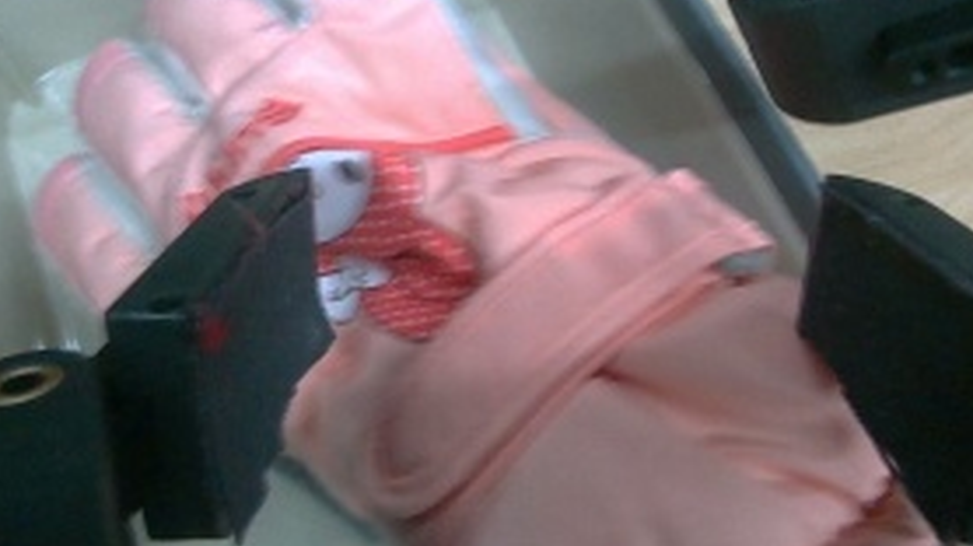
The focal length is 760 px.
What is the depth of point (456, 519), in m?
0.097
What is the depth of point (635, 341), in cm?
9.7
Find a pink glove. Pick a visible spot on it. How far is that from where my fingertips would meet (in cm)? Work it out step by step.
Where the fingertips would meet: at (558, 250), depth ≈ 11.4 cm
Pink glove: at (572, 414), depth ≈ 9.5 cm
Ahead = object depth - fingertip depth = 9.5 - 11.4 = -1.9 cm
Right of the fingertips ≈ 0.0 cm
Down from the fingertips ≈ 1.9 cm
Total distance = √(ahead² + right² + down²) = √((-1.9)² + 0.0² + 1.9²) = 2.7 cm
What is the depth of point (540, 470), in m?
0.093
